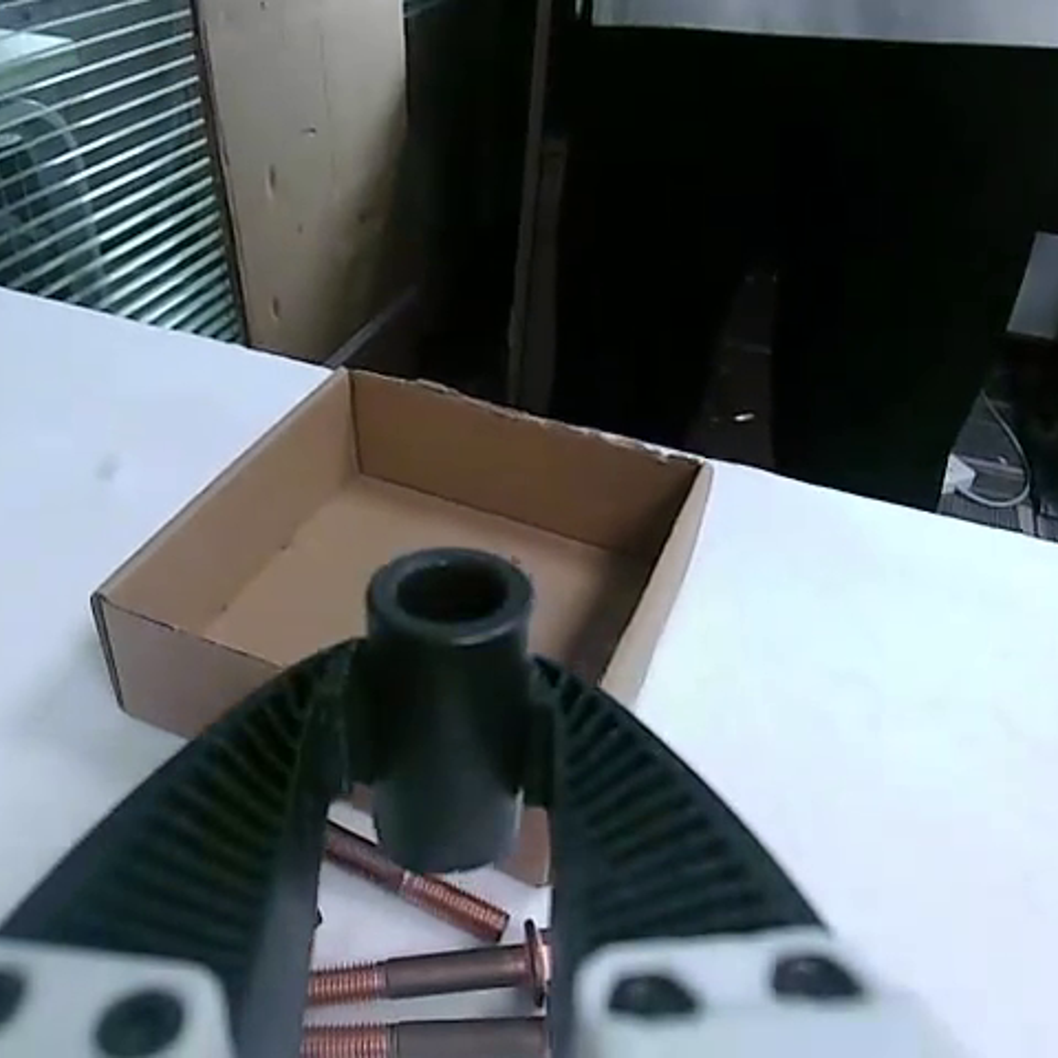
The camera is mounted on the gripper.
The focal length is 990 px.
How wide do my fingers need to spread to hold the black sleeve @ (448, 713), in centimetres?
2.5 centimetres

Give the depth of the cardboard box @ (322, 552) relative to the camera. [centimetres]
38.8 centimetres

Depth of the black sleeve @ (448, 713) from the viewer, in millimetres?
124 millimetres

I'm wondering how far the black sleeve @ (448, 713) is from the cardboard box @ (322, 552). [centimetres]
27.1 centimetres

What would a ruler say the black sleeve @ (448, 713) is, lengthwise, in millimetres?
45 millimetres

